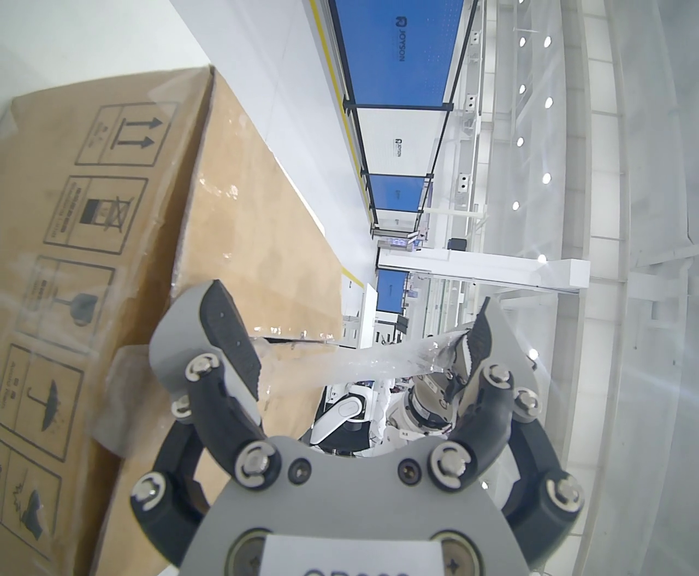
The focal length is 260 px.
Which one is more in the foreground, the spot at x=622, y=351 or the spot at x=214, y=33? the spot at x=214, y=33
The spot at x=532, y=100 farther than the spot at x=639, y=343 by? 160 centimeters, approximately.
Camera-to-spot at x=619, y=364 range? Roughly 389 centimeters.
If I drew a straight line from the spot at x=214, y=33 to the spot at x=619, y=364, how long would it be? Just about 606 centimeters.
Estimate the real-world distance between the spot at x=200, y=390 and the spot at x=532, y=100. It's about 753 centimeters.
